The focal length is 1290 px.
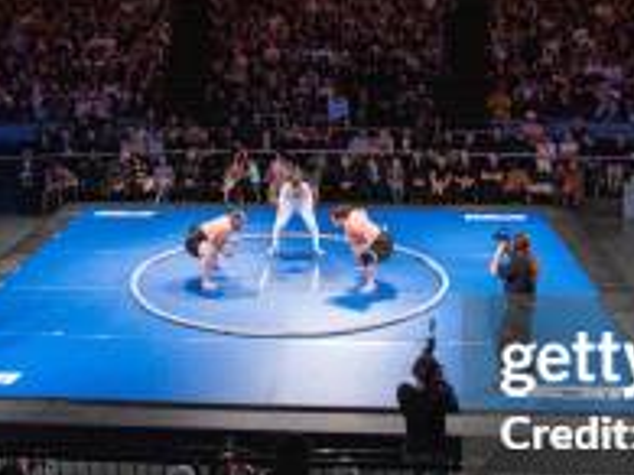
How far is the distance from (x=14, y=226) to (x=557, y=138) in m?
9.86

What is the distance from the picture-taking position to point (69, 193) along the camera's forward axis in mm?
22784

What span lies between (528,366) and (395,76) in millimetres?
13001

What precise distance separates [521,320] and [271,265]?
14.9 feet

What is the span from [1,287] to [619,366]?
8323 millimetres

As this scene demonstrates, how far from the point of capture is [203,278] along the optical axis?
680 inches

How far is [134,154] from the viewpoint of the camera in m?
23.0

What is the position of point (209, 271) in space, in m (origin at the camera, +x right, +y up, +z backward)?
(-1.44, -0.45, -17.19)

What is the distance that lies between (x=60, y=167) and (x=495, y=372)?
36.3ft

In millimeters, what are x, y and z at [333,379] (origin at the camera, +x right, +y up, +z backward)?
(167, -1500, -13743)

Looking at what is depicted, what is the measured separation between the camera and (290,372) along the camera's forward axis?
45.9 feet

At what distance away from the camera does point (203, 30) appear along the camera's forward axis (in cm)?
2849

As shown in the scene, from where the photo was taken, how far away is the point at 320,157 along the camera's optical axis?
23108 millimetres

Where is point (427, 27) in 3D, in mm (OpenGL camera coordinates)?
(2381, 4540, -27837)

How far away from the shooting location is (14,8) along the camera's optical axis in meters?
29.2

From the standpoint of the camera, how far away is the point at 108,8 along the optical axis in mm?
28929

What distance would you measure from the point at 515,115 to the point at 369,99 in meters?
2.92

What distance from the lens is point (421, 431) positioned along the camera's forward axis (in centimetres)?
1071
